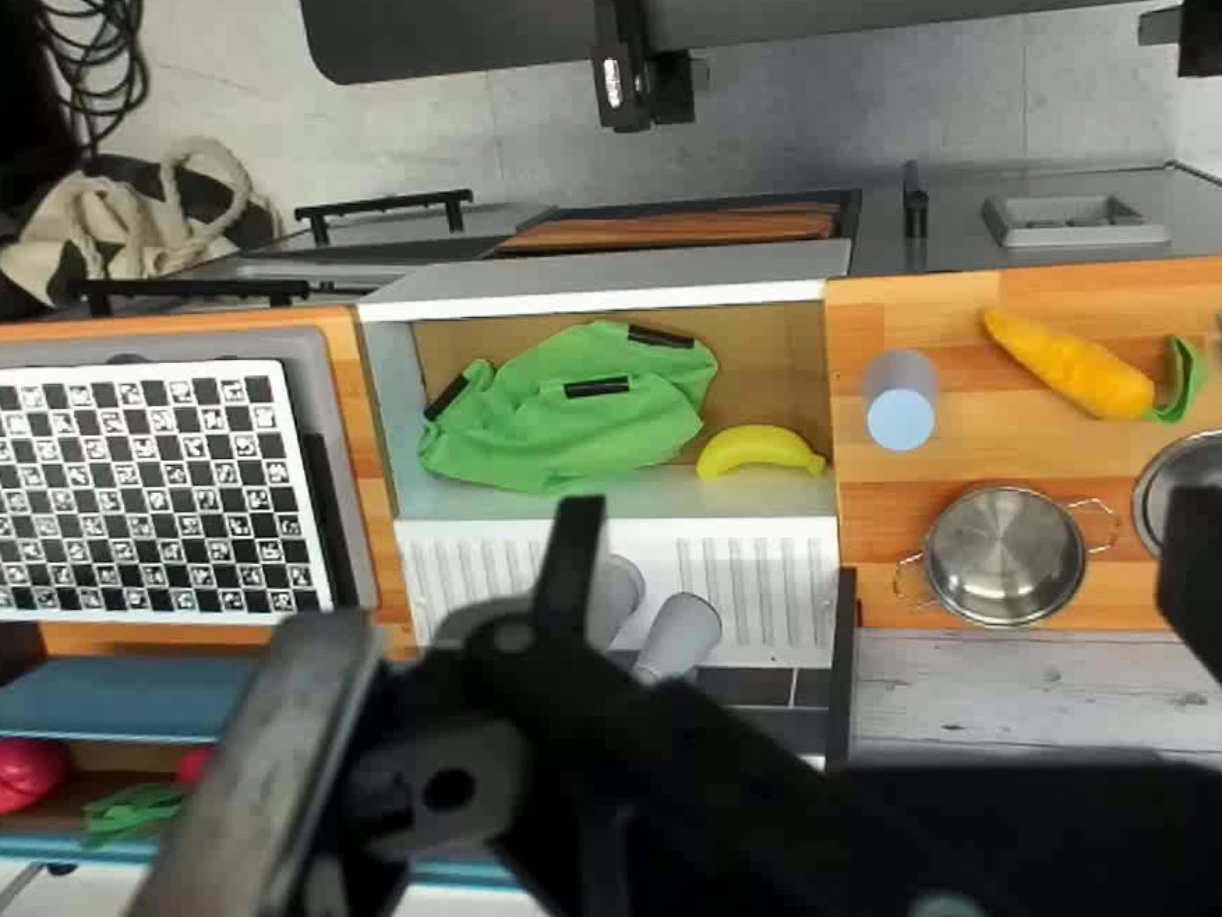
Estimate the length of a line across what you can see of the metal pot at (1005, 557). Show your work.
True span ≈ 9.5 cm
Edges: (994, 627), (1015, 487)
Span in pixels = √((1015 - 994)² + (627 - 487)²) = 142 px
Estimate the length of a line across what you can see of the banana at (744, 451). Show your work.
True span ≈ 8.7 cm
Edges: (700, 453), (813, 448)
Span in pixels = √((813 - 700)² + (453 - 448)²) = 113 px
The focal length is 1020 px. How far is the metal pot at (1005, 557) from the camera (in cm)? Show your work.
Distance from the camera = focal length × true span / span in pixels = 1020 × 9.5 / 142 = 68.2 cm
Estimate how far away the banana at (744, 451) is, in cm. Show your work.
Distance from the camera = focal length × true span / span in pixels = 1020 × 8.7 / 113 = 78.5 cm
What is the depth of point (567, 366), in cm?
78.5
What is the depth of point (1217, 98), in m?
1.082
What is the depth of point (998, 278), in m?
0.622
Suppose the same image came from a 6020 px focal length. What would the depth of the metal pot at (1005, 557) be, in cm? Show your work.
Distance from the camera = focal length × true span / span in pixels = 6020 × 9.5 / 142 = 402.7 cm
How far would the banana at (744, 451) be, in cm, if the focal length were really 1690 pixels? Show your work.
Distance from the camera = focal length × true span / span in pixels = 1690 × 8.7 / 113 = 130.1 cm
